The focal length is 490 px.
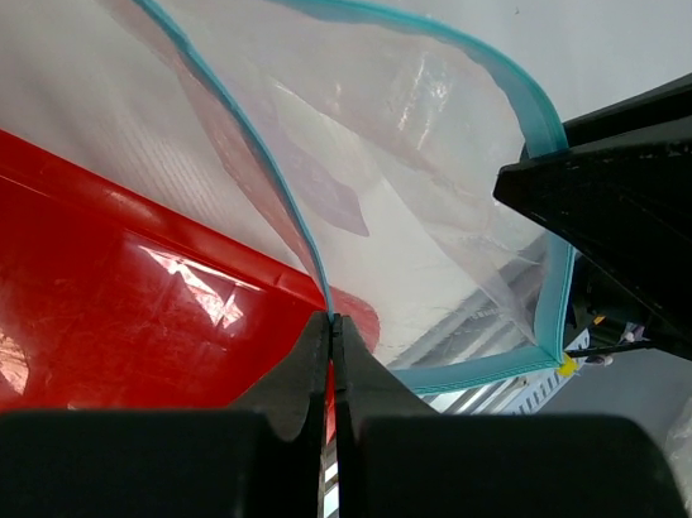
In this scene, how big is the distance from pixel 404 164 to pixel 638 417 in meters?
0.49

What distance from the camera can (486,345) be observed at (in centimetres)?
44.8

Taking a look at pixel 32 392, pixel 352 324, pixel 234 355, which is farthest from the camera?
pixel 234 355

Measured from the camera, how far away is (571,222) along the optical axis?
0.495ft

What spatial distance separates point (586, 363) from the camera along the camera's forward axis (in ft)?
1.74

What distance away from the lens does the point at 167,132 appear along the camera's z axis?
278 mm

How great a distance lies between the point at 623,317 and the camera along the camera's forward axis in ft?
1.54

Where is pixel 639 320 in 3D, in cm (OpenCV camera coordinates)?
(27.1, 5.7, 45.3)

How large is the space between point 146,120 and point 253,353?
158mm

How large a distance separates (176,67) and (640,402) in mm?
637

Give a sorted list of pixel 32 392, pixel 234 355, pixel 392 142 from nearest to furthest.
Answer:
1. pixel 32 392
2. pixel 234 355
3. pixel 392 142

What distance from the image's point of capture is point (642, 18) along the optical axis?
0.47 metres

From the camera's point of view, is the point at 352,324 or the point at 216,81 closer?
the point at 352,324

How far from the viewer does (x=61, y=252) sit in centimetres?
25.9

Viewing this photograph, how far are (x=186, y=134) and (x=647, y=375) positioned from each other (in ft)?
1.98

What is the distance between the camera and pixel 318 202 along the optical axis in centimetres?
33.7

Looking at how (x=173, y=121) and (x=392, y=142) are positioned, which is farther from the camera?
(x=392, y=142)

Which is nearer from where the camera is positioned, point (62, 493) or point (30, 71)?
point (62, 493)

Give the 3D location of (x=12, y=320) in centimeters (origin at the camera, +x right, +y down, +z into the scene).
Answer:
(-17.5, 3.2, 25.4)

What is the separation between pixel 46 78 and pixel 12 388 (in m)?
0.16

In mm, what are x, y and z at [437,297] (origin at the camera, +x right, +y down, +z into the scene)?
(75, 32, 407)

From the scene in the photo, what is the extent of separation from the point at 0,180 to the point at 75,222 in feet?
0.13

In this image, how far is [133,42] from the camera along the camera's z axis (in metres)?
0.26
